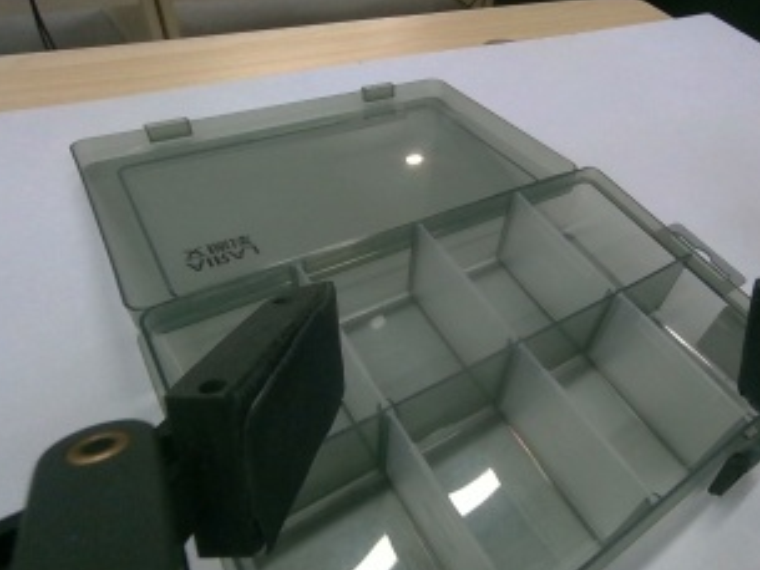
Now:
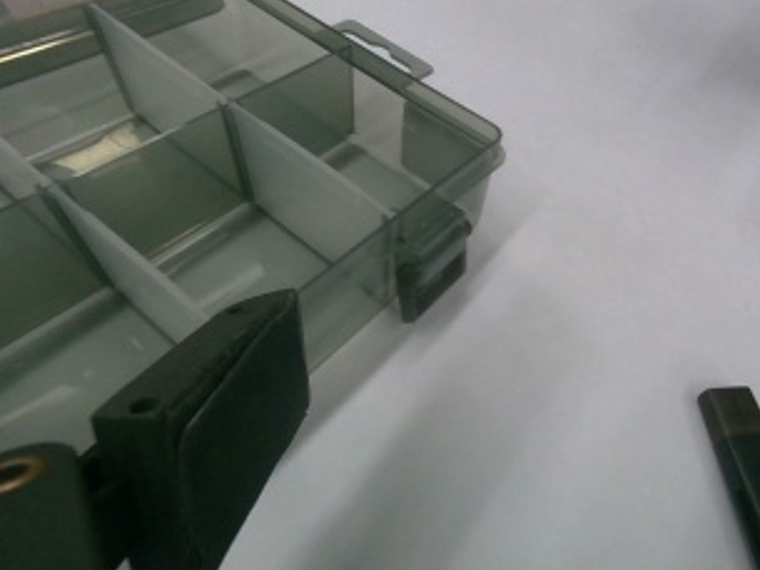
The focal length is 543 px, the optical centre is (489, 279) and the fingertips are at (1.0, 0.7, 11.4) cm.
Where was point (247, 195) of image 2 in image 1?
[584, 350]
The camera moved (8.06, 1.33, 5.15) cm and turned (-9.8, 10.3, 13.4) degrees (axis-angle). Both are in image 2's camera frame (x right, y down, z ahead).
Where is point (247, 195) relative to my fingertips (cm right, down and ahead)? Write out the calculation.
Same point in image 1: (584, 350)
Lens distortion: small
Corrected for the turn = (584, 350) rotated by (9.8, -10.3, -13.4) degrees = (489, 245)
Disparity in x = 489 - 247 = 242 px
Pixels from centre = 489 - 489 = 0 px
Depth = (focal length · move right - pixels from centre · move ahead) / disparity = (543 · 8.06 - 0 · 5.15) / 242 = (4376.58 - 0) / 242 = 4376.58 / 242 = 18.1 cm
Right of the camera = (x - centre x) · depth / focal length = (247 - 489) · 18.1 / 543 = -8.1 cm
Down from the camera = (y - centre y) · depth / focal length = (195 - 279) · 18.1 / 543 = -2.8 cm
Offset = (right, down, depth) - fingertips = (-8.1, -2.8, 18.1) - (1.0, 0.7, 11.4) = (-9.1, -3.5, 6.7) cm
Would the fingertips close on that exact spot? no
